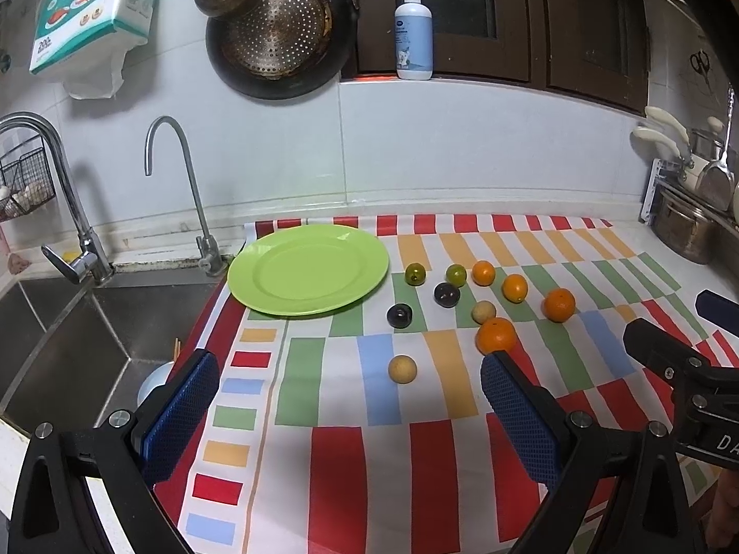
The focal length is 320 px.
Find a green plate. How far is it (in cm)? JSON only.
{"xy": [271, 293], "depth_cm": 39.0}
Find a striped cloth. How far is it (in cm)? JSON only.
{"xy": [333, 490], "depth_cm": 18.9}
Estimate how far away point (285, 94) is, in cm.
42.1
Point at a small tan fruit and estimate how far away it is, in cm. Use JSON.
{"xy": [402, 368], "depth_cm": 26.5}
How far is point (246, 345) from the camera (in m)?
0.322
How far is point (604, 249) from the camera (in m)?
0.437
